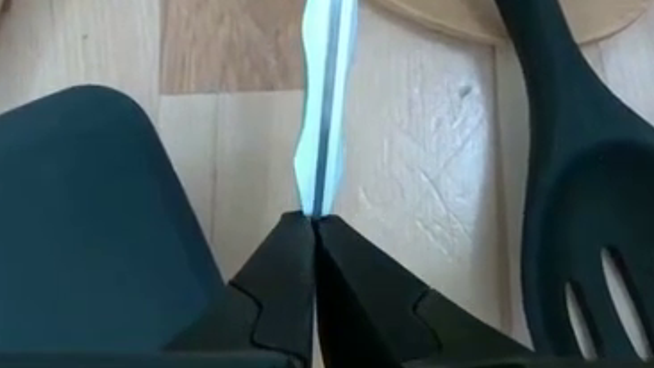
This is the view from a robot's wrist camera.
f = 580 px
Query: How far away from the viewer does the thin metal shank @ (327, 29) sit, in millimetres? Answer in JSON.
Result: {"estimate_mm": 100}
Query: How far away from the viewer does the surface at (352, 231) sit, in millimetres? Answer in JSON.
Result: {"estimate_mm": 96}
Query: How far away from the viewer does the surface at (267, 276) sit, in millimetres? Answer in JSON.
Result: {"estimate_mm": 78}
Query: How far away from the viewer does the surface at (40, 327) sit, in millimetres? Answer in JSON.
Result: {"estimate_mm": 119}
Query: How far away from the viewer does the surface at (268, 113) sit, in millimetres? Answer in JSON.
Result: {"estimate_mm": 154}
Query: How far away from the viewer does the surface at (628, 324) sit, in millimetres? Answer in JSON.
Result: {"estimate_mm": 154}
